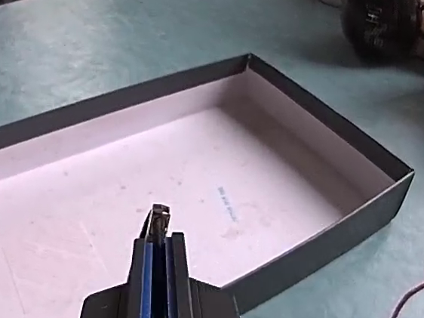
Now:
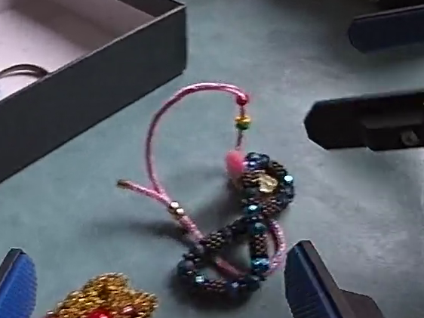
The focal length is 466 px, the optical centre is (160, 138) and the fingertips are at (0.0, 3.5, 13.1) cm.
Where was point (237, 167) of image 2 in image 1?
out of view
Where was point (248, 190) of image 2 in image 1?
out of view
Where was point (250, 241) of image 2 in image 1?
out of view
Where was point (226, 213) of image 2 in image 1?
out of view
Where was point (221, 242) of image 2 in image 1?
out of view
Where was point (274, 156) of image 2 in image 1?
out of view
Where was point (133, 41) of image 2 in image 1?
[377, 203]
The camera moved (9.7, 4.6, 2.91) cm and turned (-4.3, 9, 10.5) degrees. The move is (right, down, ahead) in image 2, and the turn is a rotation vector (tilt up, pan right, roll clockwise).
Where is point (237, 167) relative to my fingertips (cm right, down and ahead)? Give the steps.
Match in image 1: out of view, so can't triangulate
Depth by eye ~ 18.0 cm
Right of the camera = (x - centre x) * depth / focal length = (237 - 160) * 18.0 / 466 = 3.0 cm
Down from the camera = (y - centre y) * depth / focal length = (167 - 138) * 18.0 / 466 = 1.1 cm
Offset = (right, down, depth) - fingertips = (3.0, 1.1, 18.0) - (0.0, 3.5, 13.1) = (3.0, -2.4, 4.9) cm
Would the fingertips close on that exact spot? no
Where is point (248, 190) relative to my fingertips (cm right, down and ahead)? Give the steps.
Match in image 1: out of view, so can't triangulate
Depth by eye ~ 17.9 cm
Right of the camera = (x - centre x) * depth / focal length = (248 - 160) * 17.9 / 466 = 3.4 cm
Down from the camera = (y - centre y) * depth / focal length = (190 - 138) * 17.9 / 466 = 2.0 cm
Offset = (right, down, depth) - fingertips = (3.4, 2.0, 17.9) - (0.0, 3.5, 13.1) = (3.4, -1.5, 4.8) cm
Would the fingertips close on that exact spot? no
